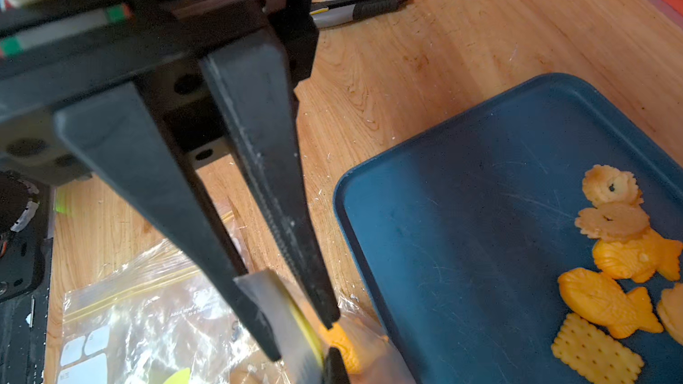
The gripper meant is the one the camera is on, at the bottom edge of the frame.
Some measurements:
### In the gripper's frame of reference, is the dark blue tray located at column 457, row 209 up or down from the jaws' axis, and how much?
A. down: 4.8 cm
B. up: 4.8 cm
A

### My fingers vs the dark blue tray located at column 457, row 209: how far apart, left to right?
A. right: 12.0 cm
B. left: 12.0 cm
A

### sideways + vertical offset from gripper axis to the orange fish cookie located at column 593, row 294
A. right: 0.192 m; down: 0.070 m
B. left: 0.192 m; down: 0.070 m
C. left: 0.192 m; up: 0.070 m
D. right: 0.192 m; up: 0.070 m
A

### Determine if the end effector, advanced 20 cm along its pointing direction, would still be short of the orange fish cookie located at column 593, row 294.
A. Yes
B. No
B

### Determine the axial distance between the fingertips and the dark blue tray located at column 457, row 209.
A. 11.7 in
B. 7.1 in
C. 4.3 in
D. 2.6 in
B

